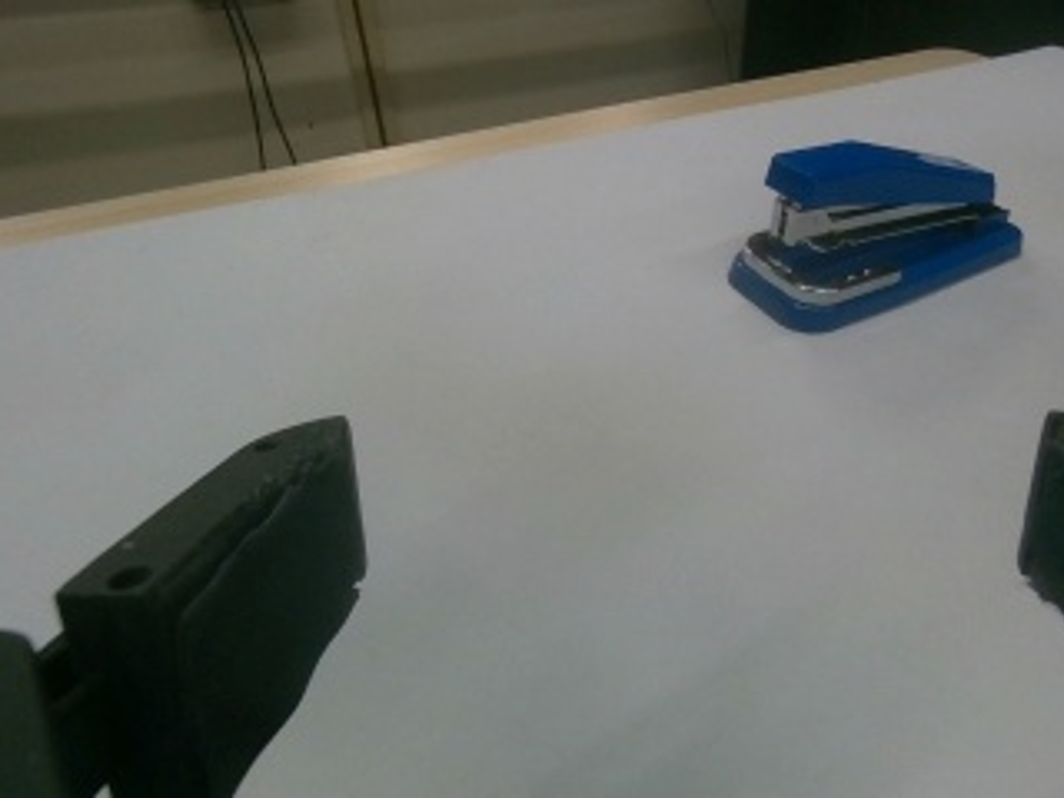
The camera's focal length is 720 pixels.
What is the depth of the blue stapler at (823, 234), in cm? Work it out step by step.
Actual size ~ 11.3 cm
Edge pixels: (732, 270), (984, 173)
Apparent size = sqrt((984 - 732)**2 + (270 - 173)**2) = 270 px
Distance = focal length * actual size / apparent size = 720 * 11.3 / 270 = 30.1 cm
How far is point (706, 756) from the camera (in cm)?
15.8
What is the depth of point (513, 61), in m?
1.487
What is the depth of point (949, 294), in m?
0.300
